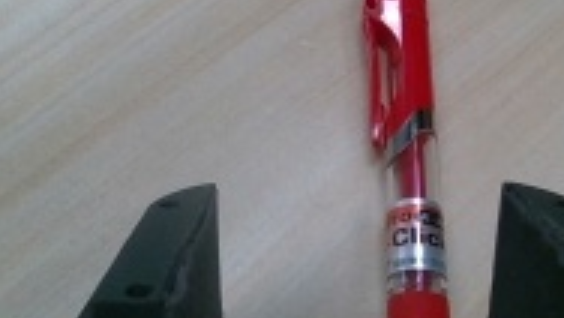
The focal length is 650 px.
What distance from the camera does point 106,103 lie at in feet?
0.500

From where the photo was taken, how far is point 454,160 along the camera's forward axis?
0.498 feet

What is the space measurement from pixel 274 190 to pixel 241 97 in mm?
26

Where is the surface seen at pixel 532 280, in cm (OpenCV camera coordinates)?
(3.3, 1.6, 8.5)

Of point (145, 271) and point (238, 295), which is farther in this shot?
point (238, 295)

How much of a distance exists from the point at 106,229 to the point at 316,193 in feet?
0.149

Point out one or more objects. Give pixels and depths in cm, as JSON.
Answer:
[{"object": "red pen", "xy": [406, 241], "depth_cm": 13.0}]

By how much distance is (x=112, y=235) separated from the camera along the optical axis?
0.443 feet

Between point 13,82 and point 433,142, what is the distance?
0.319 ft

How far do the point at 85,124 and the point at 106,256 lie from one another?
0.033 m

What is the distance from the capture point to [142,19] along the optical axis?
16.7 cm

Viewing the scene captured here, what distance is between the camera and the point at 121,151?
14.6cm

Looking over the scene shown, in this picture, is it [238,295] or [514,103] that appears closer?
[238,295]

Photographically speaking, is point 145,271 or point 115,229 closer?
point 145,271

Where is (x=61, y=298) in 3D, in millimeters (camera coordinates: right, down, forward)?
(-43, 27, 127)

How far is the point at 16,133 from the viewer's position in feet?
0.480

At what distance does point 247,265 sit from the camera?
0.440ft

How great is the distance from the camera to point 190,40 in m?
0.164
